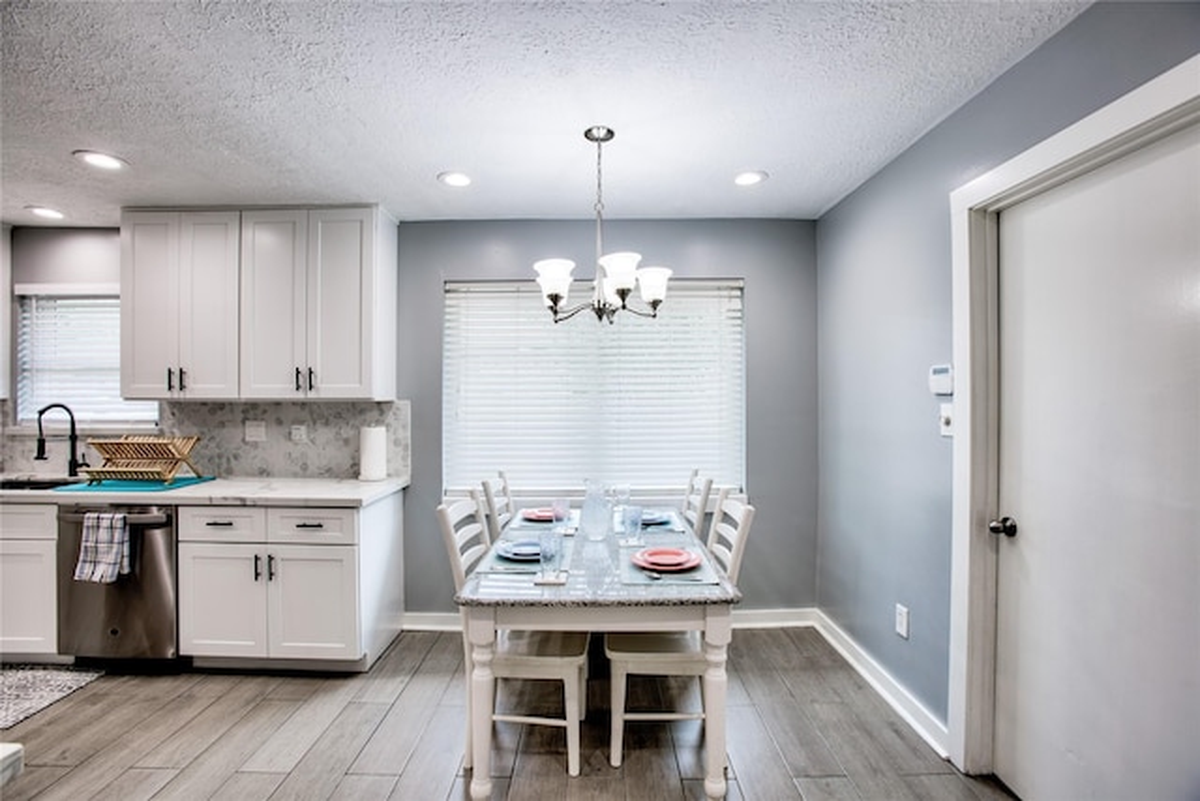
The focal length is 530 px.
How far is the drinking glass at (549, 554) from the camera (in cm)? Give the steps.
Edges: (551, 530), (551, 584)
True size ≈ 21.8 cm
Size in the image = 584 - 530 = 54 px
Depth = focal length × true size / size in the image = 530 × 21.8 / 54 = 214.0 cm
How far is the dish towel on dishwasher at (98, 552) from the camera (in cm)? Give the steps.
Edges: (102, 512), (102, 584)
True size ≈ 35.6 cm
Size in the image = 584 - 512 = 72 px
Depth = focal length × true size / size in the image = 530 × 35.6 / 72 = 262.1 cm
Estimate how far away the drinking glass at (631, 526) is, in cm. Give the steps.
Edges: (632, 505), (631, 547)
True size ≈ 19.1 cm
Size in the image = √((632 - 631)² + (547 - 505)²) = 42 px
Depth = focal length × true size / size in the image = 530 × 19.1 / 42 = 241.0 cm
